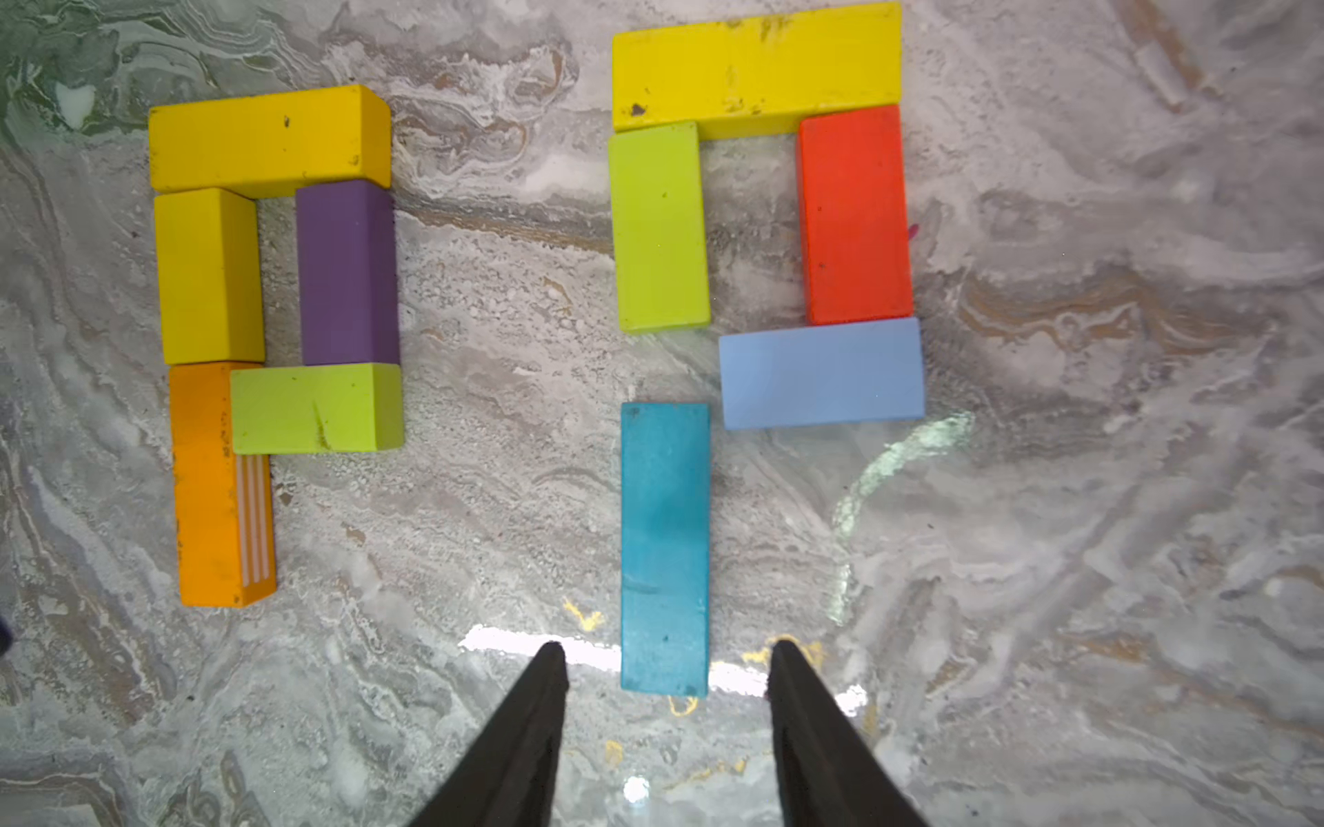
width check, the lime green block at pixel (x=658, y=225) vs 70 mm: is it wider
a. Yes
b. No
b. No
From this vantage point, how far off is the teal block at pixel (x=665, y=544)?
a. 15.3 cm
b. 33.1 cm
a. 15.3 cm
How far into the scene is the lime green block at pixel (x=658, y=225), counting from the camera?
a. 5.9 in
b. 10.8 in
a. 5.9 in
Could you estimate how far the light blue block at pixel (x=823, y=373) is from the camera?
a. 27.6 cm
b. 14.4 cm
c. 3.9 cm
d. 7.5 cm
b. 14.4 cm
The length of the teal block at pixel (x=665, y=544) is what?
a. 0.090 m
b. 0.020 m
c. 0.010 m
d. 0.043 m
a. 0.090 m
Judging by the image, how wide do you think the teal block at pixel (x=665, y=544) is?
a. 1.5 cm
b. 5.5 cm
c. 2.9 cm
c. 2.9 cm
